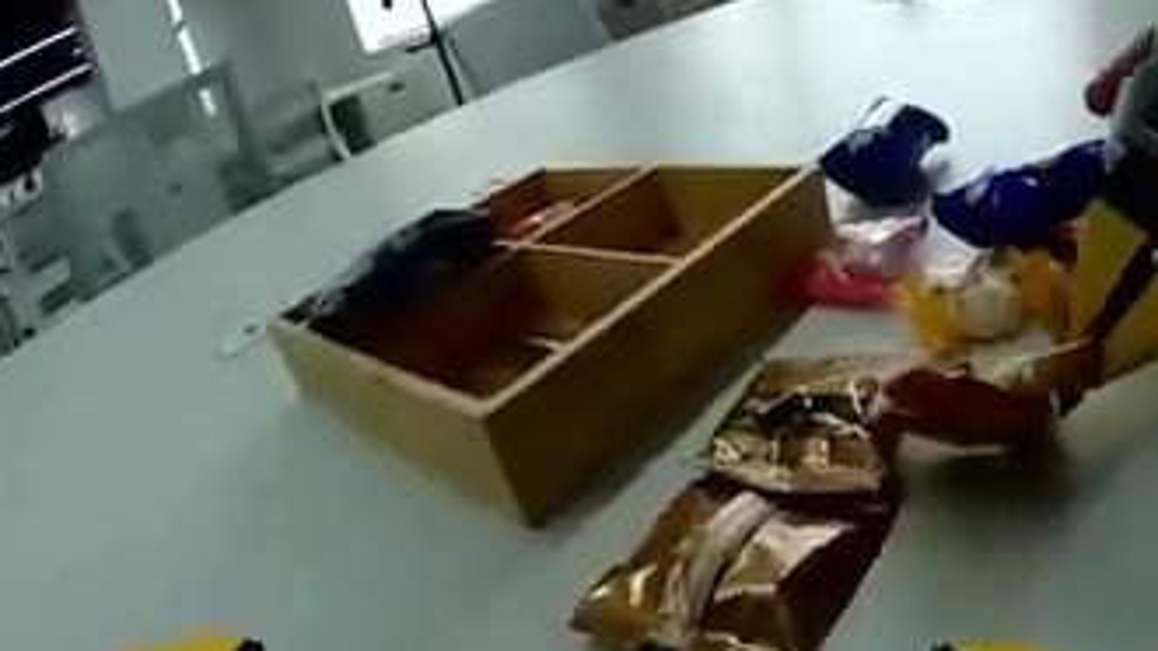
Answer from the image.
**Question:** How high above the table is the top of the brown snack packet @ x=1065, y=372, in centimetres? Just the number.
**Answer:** 3.8

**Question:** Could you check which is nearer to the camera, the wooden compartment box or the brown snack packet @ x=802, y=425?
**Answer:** brown snack packet

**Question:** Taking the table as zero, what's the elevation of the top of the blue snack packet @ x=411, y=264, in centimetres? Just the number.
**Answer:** 7.0

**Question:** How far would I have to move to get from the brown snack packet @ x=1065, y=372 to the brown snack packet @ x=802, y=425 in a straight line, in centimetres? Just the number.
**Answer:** 8.3

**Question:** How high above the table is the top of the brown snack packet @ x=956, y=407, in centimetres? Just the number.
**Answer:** 3.7

